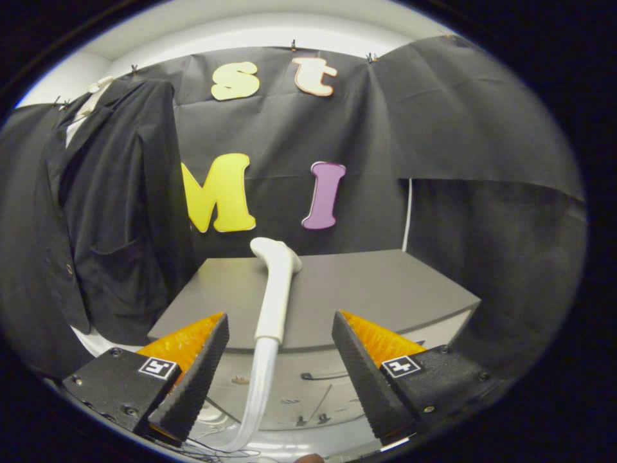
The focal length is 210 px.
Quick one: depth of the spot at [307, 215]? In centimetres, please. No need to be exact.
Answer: ~95 centimetres
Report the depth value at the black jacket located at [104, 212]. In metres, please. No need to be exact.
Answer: ~0.24 metres
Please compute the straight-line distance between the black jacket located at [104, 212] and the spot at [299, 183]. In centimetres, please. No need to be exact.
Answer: ~77 centimetres
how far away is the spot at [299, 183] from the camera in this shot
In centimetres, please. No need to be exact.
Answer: ~91 centimetres
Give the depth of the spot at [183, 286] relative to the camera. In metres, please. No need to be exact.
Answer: ~0.42 metres
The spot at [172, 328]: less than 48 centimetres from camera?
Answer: yes
